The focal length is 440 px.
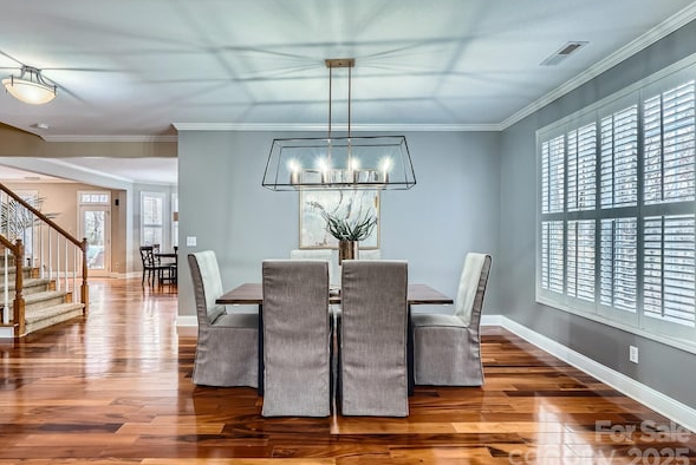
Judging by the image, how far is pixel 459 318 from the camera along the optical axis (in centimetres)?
361

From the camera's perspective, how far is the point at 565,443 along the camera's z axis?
2409mm

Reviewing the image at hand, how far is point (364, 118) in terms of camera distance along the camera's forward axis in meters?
5.07

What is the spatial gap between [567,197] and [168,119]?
169 inches

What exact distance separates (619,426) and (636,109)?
2.07 metres

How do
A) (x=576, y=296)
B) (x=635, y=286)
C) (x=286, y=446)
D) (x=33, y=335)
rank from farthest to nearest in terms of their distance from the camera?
(x=33, y=335) → (x=576, y=296) → (x=635, y=286) → (x=286, y=446)

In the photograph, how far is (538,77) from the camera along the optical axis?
12.5 feet

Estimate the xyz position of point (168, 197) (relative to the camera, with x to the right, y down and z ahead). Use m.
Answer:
(-4.94, -0.96, 12.07)

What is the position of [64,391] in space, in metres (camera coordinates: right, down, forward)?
(-2.04, 1.15, 3.13)

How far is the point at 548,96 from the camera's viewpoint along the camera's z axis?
4.26m

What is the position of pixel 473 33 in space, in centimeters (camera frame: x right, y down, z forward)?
(82, -131, 295)

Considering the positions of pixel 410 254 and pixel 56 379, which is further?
pixel 410 254

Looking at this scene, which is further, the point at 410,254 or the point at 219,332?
the point at 410,254

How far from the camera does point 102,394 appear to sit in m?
3.07

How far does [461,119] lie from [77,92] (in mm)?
3977

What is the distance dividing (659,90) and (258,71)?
284 centimetres

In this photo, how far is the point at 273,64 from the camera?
3.45 m

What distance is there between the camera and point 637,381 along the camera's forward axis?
3052 mm

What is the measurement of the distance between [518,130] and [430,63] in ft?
6.68

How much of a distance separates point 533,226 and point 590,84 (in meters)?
1.49

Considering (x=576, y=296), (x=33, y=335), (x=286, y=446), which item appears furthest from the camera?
(x=33, y=335)

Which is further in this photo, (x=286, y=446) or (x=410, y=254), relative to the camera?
(x=410, y=254)

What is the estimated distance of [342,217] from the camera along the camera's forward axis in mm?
5342
